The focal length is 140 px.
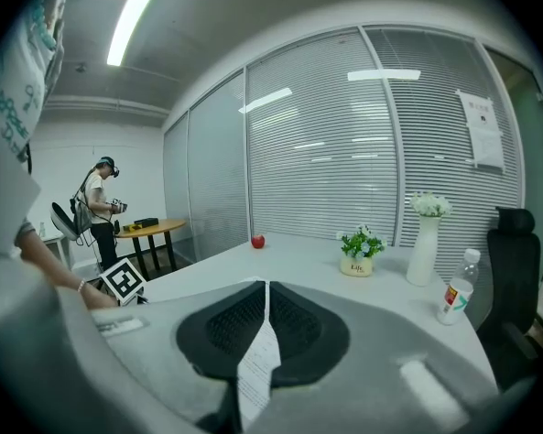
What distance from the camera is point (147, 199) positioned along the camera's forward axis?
212.8 centimetres

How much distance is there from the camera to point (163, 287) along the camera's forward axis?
1.319ft

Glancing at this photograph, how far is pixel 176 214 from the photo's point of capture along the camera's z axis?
2134mm

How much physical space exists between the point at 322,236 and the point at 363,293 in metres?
0.58

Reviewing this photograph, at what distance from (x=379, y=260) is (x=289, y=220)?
0.65 m

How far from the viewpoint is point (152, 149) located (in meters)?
2.08

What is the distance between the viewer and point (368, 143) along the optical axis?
684mm

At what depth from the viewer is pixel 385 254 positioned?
59.1 cm

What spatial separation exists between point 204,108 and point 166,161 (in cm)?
144.4

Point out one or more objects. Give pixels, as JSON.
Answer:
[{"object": "person", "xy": [103, 207]}]

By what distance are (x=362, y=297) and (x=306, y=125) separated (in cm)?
103.1

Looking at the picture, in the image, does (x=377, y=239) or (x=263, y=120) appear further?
(x=263, y=120)

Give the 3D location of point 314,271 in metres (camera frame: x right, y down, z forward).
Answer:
(0.175, 0.222, 0.528)

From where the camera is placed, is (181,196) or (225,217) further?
(181,196)

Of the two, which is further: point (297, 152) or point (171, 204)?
point (171, 204)

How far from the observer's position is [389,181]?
66.3 centimetres

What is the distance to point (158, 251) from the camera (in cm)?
244.3

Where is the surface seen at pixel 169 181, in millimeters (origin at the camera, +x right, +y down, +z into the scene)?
(-1866, -639, 2129)
